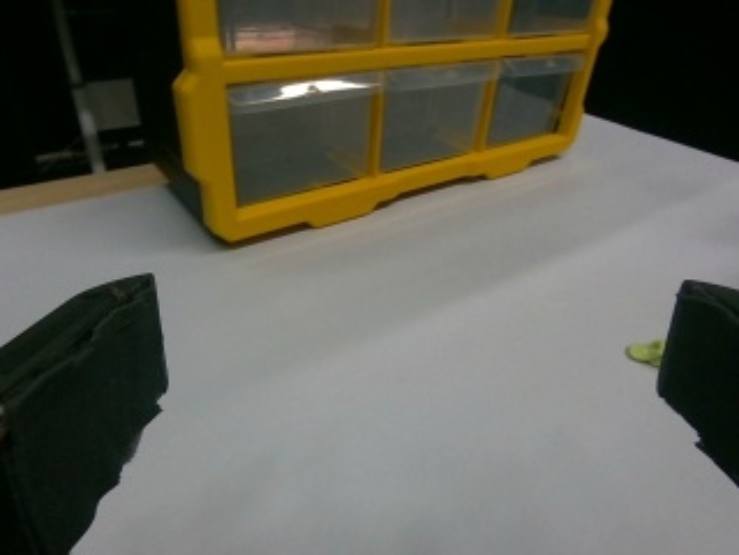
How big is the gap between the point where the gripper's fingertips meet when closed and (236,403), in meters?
0.15

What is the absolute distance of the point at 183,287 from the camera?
30.8 cm

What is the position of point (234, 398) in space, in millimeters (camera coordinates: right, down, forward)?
(-65, 58, 240)

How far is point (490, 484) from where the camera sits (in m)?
0.21

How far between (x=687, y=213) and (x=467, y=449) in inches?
13.71

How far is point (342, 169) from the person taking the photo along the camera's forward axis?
38.1 centimetres

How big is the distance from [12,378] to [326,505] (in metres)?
0.16

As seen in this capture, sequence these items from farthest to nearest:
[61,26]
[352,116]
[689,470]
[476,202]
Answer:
[61,26], [476,202], [352,116], [689,470]

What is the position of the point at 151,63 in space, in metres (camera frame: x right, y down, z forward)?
(-0.148, -0.145, 0.337)

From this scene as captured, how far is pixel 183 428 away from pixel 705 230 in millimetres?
429

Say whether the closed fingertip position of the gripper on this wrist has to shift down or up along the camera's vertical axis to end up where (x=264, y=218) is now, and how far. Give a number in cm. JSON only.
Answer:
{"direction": "up", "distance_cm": 4.8}

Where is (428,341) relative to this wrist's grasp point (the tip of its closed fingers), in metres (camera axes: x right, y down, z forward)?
(0.025, 0.028, 0.170)

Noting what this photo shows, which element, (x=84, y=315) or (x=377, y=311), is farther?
(x=377, y=311)

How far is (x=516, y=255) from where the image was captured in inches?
14.39

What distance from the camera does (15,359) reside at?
0.06 meters

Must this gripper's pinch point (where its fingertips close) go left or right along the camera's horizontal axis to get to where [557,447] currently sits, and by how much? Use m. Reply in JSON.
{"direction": "right", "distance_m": 0.078}

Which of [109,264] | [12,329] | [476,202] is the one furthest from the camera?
[476,202]

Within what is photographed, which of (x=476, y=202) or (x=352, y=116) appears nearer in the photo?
(x=352, y=116)

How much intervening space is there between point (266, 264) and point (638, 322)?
0.24 m

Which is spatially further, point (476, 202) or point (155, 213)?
point (476, 202)

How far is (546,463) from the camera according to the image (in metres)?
0.22

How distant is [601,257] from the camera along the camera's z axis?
371mm

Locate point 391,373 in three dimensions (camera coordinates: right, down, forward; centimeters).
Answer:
(1.1, 5.0, 26.0)

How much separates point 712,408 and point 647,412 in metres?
0.20

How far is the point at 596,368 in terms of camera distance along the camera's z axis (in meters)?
0.27

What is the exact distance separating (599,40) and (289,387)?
44.0cm

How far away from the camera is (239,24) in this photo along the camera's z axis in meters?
0.28
